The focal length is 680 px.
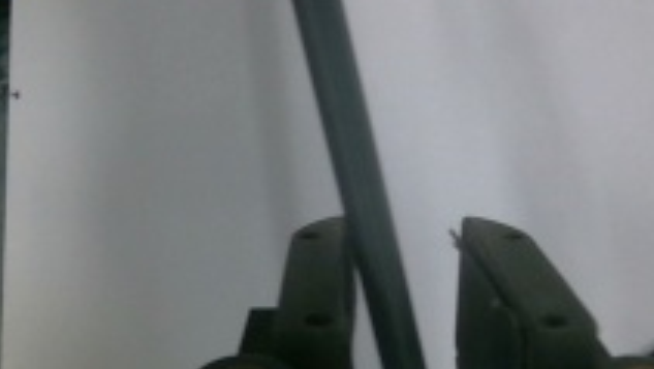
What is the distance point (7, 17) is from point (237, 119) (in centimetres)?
15.4

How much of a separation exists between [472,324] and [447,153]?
8.5 cm

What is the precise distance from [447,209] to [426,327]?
0.030 m

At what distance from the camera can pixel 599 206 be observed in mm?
166

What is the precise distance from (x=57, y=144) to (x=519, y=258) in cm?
13.8

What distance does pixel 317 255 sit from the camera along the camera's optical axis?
92mm

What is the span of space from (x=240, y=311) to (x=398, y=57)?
7.7 centimetres

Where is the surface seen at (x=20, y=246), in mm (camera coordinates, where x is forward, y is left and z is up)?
(182, 82, -17)

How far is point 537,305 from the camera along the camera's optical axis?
7.7 centimetres

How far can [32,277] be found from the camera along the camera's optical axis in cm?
18.0

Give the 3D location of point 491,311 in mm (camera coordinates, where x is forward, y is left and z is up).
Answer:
(83, -21, -16)

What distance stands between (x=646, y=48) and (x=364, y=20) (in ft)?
0.236

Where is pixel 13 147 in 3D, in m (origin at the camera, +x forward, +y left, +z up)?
(0.185, 0.084, 0.010)

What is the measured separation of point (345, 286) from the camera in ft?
0.279

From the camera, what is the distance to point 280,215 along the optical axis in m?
0.175

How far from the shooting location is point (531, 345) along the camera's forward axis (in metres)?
0.072

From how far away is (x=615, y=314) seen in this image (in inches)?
6.40

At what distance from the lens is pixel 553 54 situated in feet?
0.565
